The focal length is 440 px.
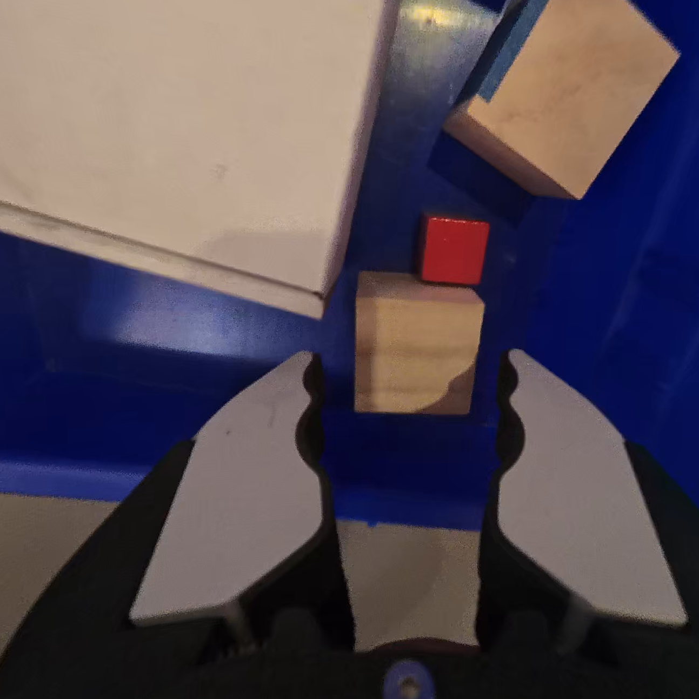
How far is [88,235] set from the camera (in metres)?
0.112

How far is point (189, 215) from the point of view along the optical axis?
10.9 centimetres

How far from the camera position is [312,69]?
0.097m

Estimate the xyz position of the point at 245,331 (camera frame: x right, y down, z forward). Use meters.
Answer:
(-0.038, -0.006, 0.177)

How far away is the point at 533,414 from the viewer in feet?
0.300

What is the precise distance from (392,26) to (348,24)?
3.2cm

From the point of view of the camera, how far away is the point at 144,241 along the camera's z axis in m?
0.112

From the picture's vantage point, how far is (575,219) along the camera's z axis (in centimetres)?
14.5

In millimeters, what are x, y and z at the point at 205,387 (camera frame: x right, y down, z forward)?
(-56, 17, 186)

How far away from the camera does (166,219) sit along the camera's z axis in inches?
4.31

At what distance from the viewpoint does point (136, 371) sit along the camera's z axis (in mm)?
186

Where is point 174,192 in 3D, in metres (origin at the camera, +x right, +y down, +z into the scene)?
(-0.037, -0.034, 0.107)

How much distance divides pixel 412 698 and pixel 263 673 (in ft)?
0.059

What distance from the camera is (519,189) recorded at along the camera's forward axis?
0.495 feet

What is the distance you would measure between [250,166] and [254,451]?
0.062 meters

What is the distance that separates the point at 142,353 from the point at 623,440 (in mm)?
169

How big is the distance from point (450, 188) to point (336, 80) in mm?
68
